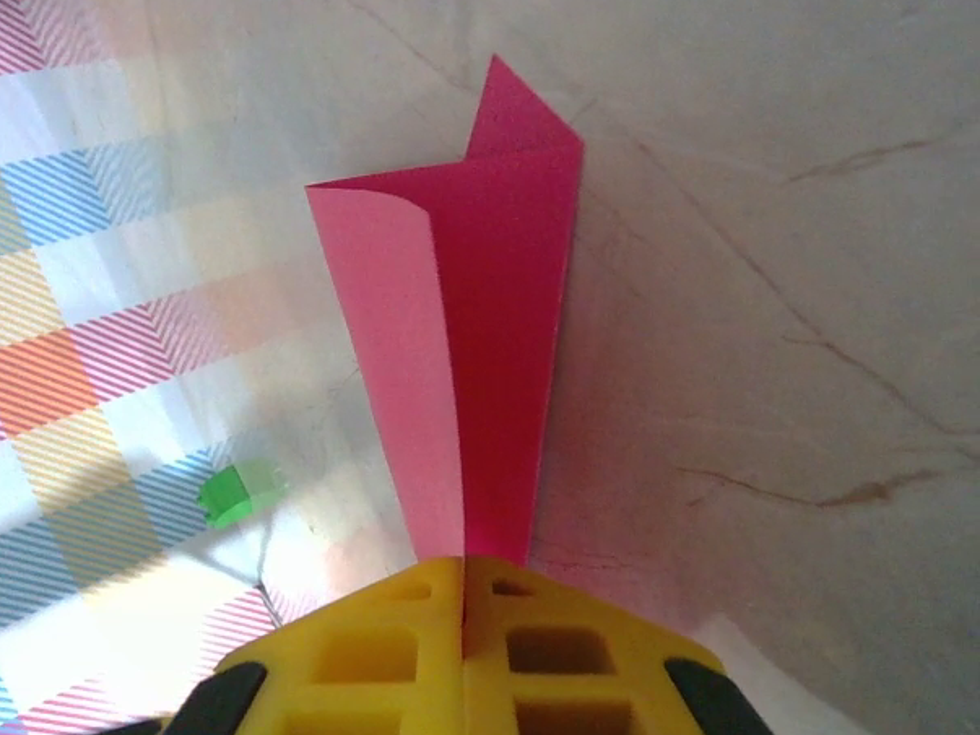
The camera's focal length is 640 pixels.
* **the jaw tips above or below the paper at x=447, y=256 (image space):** Below.
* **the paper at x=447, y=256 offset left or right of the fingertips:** Left 0.2 cm.
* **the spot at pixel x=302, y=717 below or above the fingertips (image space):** Below.
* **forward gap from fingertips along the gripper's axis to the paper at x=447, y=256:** 1.3 cm.
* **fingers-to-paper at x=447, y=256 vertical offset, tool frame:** Up 4.7 cm.
